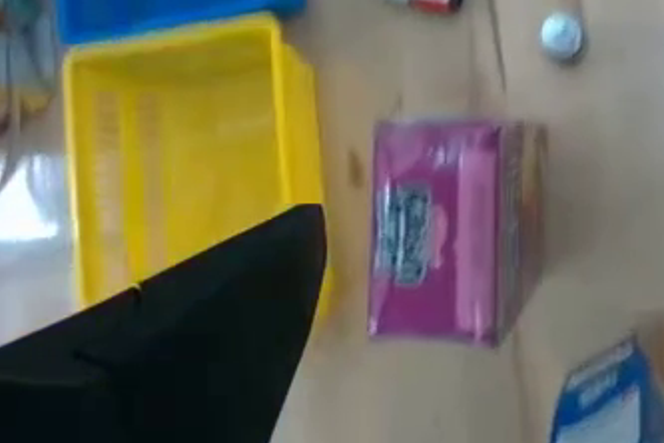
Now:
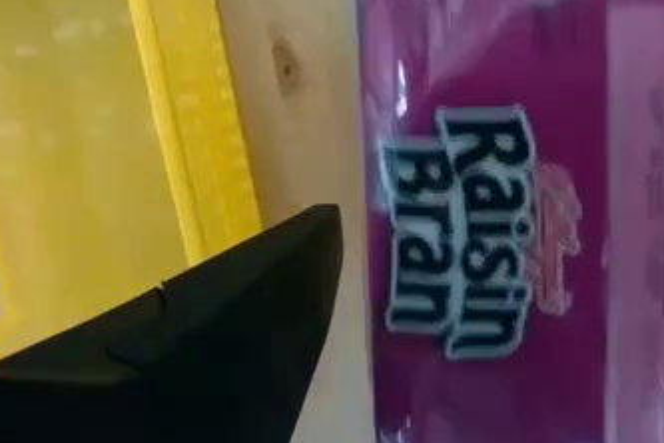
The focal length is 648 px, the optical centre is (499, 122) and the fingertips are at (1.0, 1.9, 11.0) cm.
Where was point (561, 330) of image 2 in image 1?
[438, 275]
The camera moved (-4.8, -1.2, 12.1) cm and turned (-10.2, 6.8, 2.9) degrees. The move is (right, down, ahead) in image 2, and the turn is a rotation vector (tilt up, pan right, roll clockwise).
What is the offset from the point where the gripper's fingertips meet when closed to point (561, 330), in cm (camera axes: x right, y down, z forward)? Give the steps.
Match in image 1: (438, 275)
Lens distortion: small
With the camera's turn undone = (438, 275) rotated by (10.2, -6.8, -2.9) degrees = (367, 163)
Disparity in x = 367 - 561 = -194 px
Pixels from centre = 367 - 499 = -132 px
Depth = (focal length · move right - pixels from centre · move ahead) / disparity = (648 · (-4.8) - (-132) · 12.1) / (-194) = (-3110.4 - (-1597.2)) / (-194) = -1513.2 / (-194) = 7.8 cm
Right of the camera = (x - centre x) · depth / focal length = (561 - 499) · 7.8 / 648 = 0.7 cm
Down from the camera = (y - centre y) · depth / focal length = (330 - 122) · 7.8 / 648 = 2.5 cm
From the fingertips = (right, down, depth) - fingertips = (0.7, 2.5, 7.8) - (1.0, 1.9, 11.0) = (-0.3, 0.6, -3.2) cm
Between the fingers? maybe
